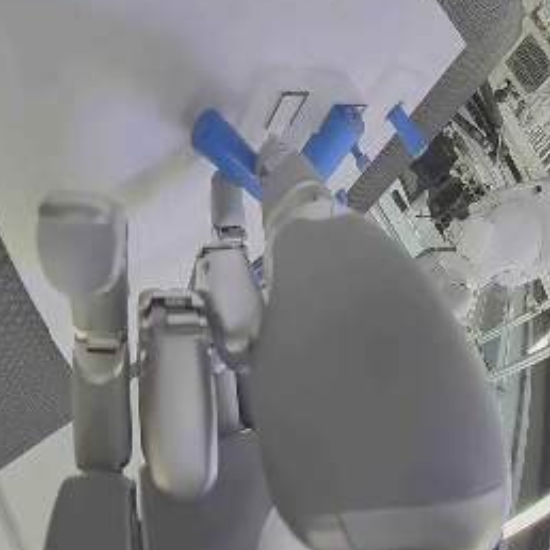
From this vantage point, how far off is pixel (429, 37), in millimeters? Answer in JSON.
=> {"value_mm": 173}
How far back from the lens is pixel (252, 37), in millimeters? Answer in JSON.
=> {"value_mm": 92}
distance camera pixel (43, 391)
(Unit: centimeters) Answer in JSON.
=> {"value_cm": 21.0}
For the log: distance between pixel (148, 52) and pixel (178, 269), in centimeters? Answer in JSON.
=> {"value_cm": 14.6}
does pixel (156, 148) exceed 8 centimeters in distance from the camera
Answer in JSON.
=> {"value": true}
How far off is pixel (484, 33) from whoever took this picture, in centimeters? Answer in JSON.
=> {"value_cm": 24.2}
